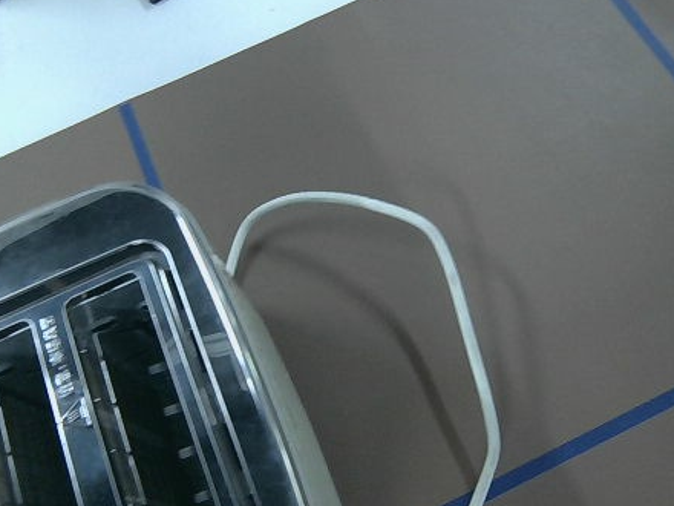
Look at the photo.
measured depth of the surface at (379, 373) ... 46.4 cm
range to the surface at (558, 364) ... 46.0 cm
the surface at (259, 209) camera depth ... 51.6 cm
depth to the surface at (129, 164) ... 54.3 cm
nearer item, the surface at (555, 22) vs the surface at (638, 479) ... the surface at (638, 479)
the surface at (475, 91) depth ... 54.8 cm
